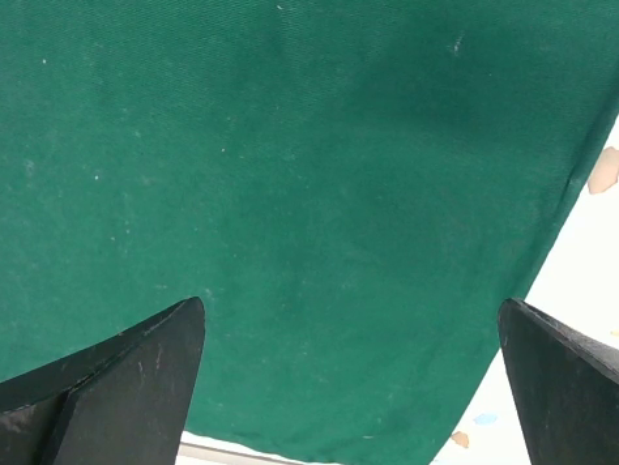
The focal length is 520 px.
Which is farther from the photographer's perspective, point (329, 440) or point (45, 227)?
point (329, 440)

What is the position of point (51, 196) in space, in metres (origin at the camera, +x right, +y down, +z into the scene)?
(-0.113, -0.016, 0.236)

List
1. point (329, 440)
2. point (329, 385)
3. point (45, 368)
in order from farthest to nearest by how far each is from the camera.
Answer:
point (329, 440), point (329, 385), point (45, 368)

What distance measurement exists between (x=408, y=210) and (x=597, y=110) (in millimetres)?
77

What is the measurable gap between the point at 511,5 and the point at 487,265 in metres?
0.104

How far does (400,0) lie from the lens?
0.159m

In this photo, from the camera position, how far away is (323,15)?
0.167 metres

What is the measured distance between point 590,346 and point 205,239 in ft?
0.564

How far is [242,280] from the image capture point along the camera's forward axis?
0.810 ft

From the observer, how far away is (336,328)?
25.5 cm

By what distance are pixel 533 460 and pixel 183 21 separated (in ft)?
0.556

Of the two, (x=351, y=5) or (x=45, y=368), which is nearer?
(x=45, y=368)

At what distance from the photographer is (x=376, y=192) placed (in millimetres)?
203

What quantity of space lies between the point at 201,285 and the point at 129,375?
0.499 feet

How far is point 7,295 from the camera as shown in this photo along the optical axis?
28.9 cm

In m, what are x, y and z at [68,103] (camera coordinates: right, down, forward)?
(-0.092, -0.049, 0.206)

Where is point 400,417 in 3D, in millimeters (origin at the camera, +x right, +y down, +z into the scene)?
(52, 105, 286)

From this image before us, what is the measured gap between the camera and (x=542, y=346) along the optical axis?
11.0 centimetres

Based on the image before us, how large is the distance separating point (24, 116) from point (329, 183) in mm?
124

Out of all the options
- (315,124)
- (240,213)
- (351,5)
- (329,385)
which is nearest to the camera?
(351,5)

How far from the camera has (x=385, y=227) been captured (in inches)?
8.34

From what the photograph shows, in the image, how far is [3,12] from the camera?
0.625 ft

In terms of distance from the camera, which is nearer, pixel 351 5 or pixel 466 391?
pixel 351 5
